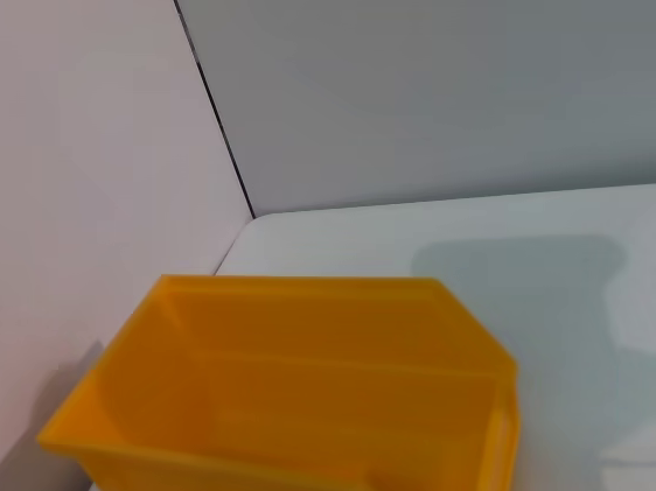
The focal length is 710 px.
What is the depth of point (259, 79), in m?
0.643
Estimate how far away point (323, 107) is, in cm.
64.3
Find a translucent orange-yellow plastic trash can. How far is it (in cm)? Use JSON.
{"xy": [260, 416], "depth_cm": 48.8}
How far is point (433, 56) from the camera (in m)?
0.587
